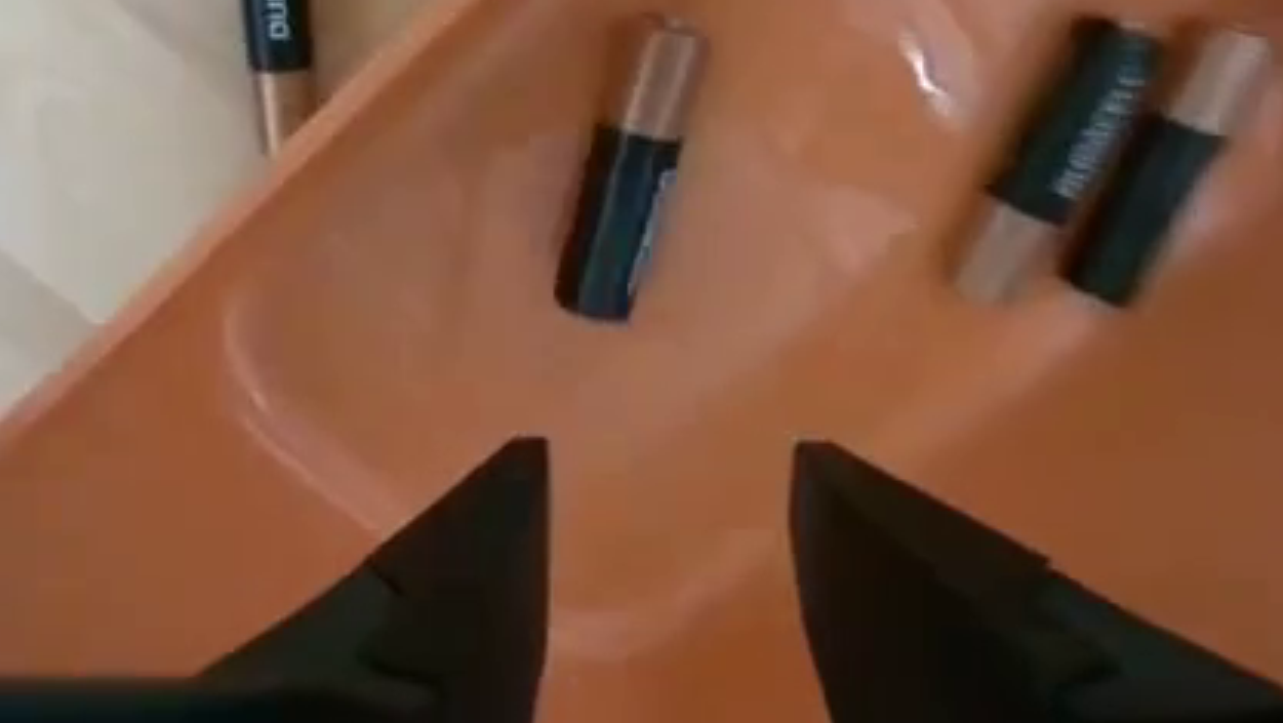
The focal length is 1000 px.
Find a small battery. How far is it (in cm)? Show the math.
Pixel: (635, 136)
Opposite edges: (590, 318), (670, 18)
Span in the image = √((670 − 590)² + (318 − 18)²) = 310 px
Actual span ≈ 4.9 cm
Depth = focal length × actual span / span in the image = 1000 × 4.9 / 310 = 15.8 cm
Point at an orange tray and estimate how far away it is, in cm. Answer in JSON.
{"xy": [1266, 447], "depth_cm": 14.7}
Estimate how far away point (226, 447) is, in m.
0.17
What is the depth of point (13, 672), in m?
0.11
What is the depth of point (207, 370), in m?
0.17
